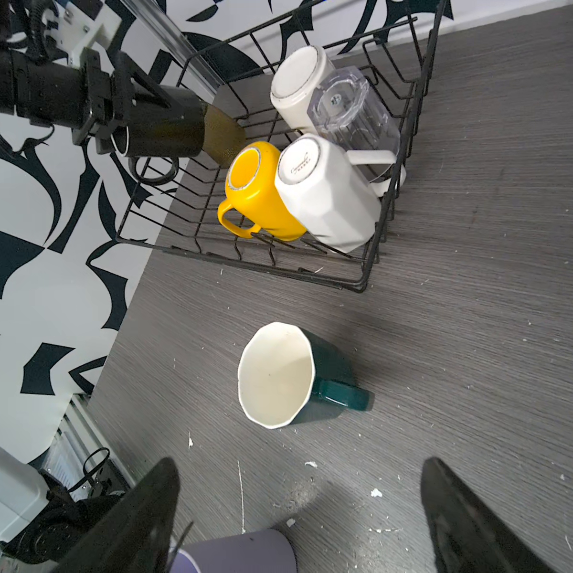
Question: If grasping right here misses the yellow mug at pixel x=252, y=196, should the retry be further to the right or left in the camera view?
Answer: Left

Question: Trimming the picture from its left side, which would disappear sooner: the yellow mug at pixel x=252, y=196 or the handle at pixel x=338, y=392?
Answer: The yellow mug

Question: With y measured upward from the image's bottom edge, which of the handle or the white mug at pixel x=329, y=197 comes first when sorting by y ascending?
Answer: The handle

